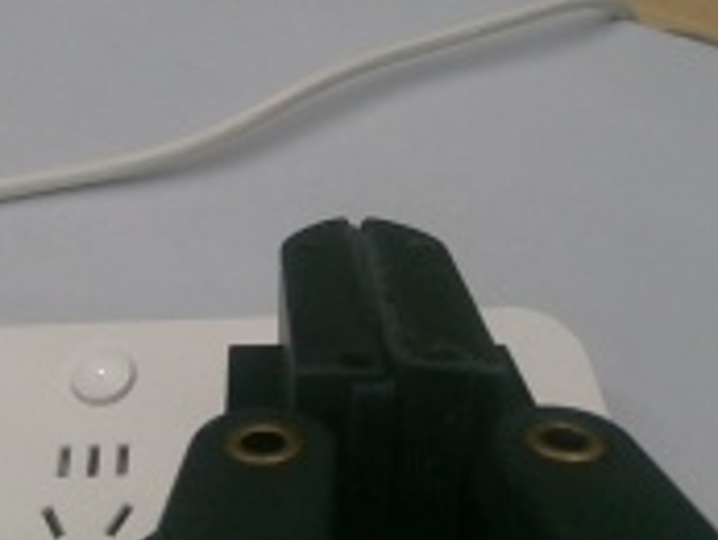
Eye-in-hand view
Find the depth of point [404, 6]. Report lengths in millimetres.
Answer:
I'd say 385 millimetres.
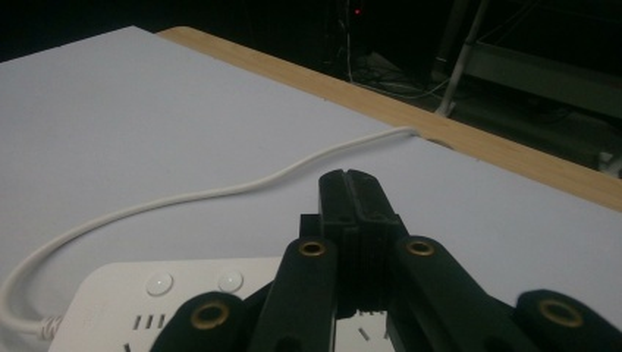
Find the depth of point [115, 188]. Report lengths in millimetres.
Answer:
I'd say 287 millimetres.
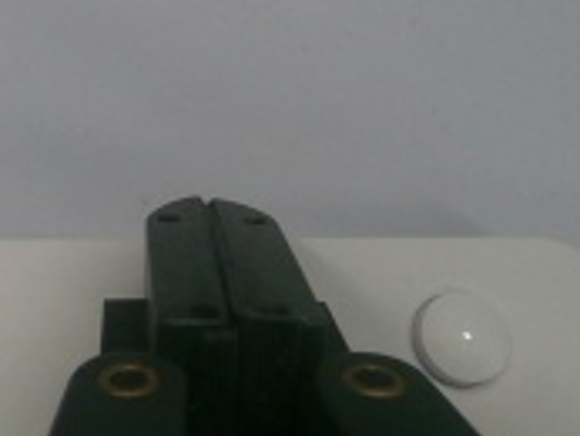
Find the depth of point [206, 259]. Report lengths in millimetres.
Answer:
I'd say 87 millimetres.
